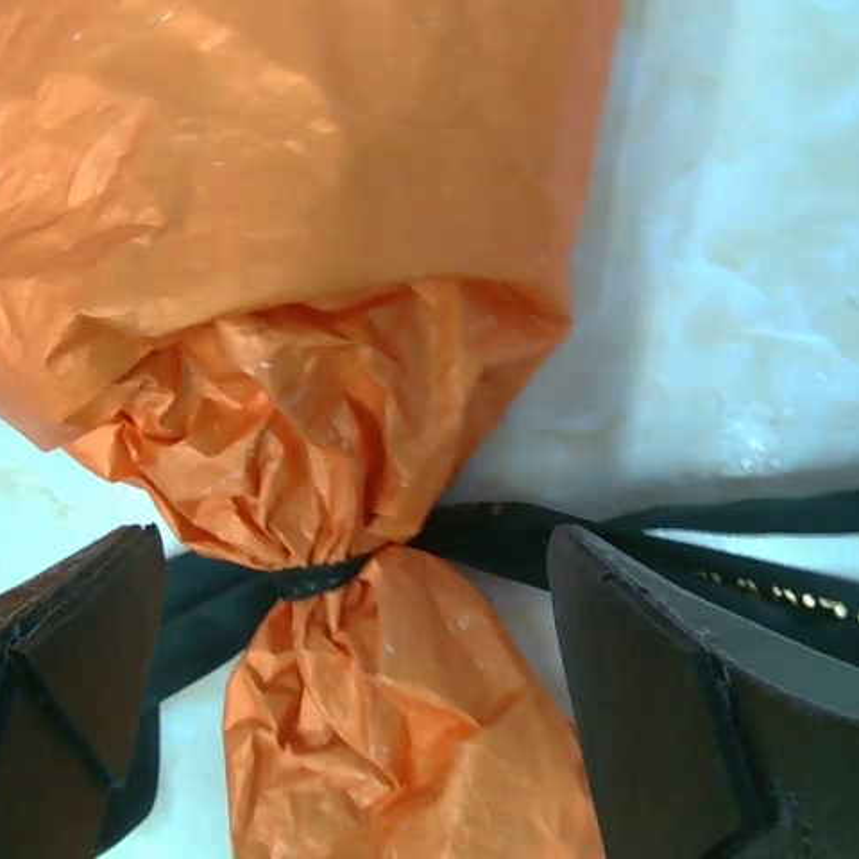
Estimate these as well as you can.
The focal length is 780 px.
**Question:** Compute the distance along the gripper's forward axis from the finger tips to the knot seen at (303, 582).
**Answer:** The knot seen at (303, 582) is 2.4 cm ahead.

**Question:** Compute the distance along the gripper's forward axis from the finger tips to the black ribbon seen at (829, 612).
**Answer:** The black ribbon seen at (829, 612) is 2.1 cm ahead.

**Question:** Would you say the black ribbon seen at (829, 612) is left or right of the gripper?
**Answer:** Going by the photo, right.

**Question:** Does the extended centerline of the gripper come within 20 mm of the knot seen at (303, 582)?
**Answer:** no

